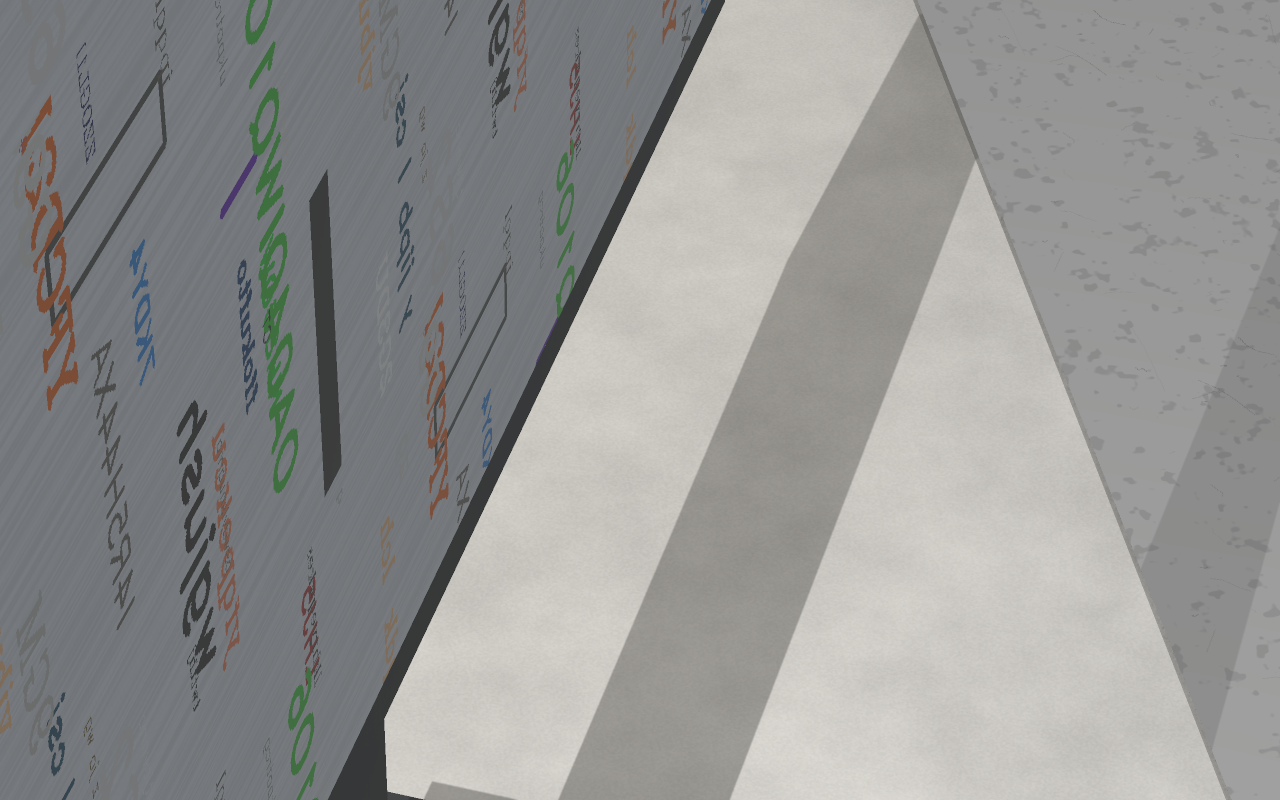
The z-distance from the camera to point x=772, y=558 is 114.4 cm.
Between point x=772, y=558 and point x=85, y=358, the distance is 48.6 cm.
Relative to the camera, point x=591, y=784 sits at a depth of 108.3 cm.
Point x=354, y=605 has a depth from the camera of 85.2 cm.
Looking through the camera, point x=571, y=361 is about 120.3 cm away.
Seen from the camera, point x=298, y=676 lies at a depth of 82.3 cm.
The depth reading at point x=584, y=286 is 99.1 cm.
